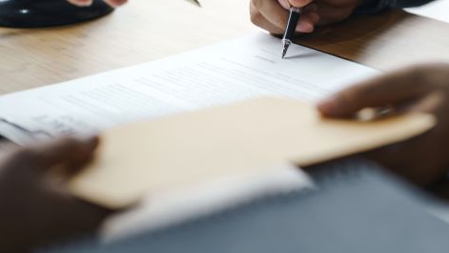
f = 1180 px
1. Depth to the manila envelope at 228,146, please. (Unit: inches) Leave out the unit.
26.5
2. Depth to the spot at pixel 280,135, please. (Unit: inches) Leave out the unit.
27.1
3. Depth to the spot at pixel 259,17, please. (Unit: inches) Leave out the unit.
36.6
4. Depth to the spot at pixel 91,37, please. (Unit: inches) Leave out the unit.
36.4
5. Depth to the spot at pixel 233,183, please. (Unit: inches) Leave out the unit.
25.1
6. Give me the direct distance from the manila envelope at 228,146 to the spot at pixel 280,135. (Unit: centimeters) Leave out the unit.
3.3
